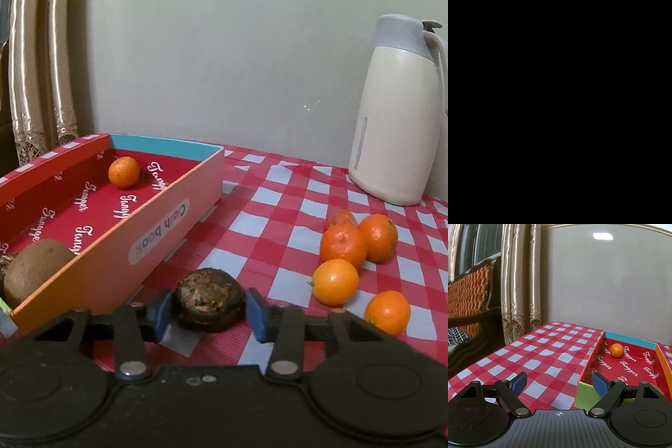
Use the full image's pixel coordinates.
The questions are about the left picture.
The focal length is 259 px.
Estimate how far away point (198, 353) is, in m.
0.134
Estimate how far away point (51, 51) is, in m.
0.435
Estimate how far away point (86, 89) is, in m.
0.558
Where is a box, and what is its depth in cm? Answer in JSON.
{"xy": [161, 221], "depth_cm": 17.6}
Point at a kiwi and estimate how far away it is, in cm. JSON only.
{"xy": [39, 265], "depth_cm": 12.2}
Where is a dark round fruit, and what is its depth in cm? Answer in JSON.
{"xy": [211, 299], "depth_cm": 14.1}
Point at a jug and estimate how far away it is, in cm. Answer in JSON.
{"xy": [399, 114], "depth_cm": 22.1}
